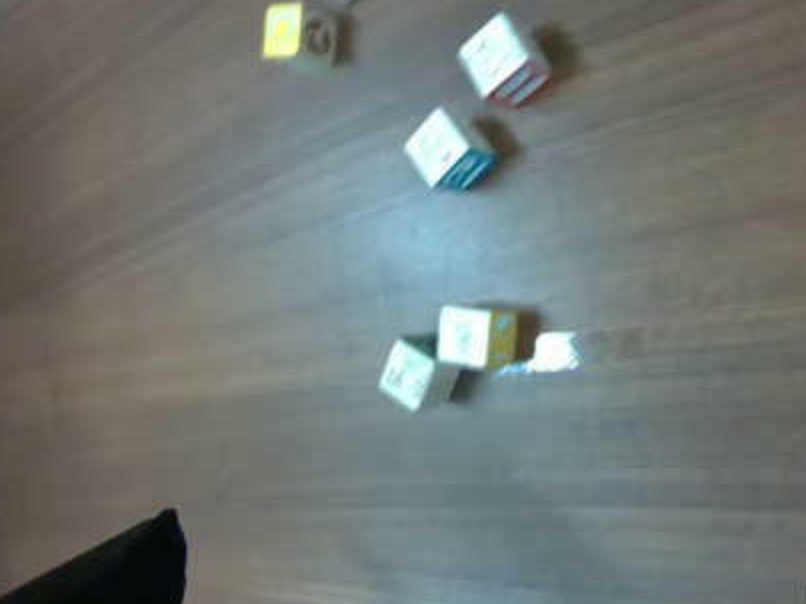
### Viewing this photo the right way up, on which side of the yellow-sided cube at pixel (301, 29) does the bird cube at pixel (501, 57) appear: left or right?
right

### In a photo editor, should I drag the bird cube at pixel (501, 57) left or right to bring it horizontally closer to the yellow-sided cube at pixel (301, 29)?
left

